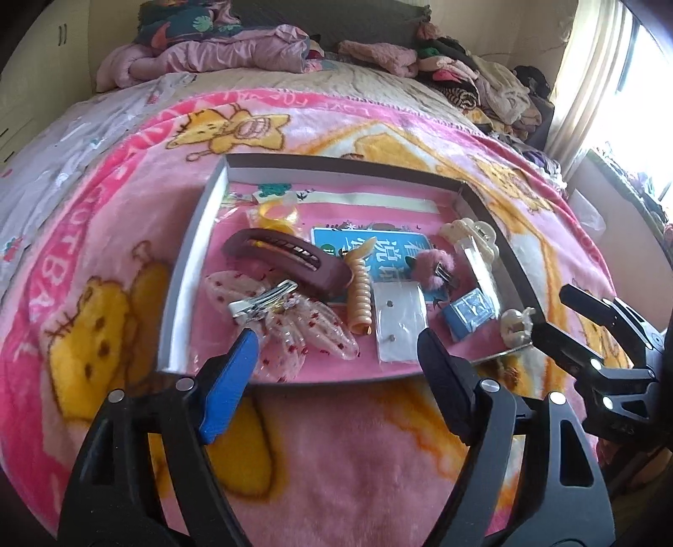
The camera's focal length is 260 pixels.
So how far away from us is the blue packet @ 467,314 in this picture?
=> 18.5 centimetres
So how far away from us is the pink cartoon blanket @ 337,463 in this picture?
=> 12.9 centimetres
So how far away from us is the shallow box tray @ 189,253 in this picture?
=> 17.0 centimetres
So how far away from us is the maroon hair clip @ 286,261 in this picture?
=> 18.2 centimetres
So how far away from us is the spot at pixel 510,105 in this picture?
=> 109.9 centimetres
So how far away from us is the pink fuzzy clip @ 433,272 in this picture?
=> 19.8 centimetres
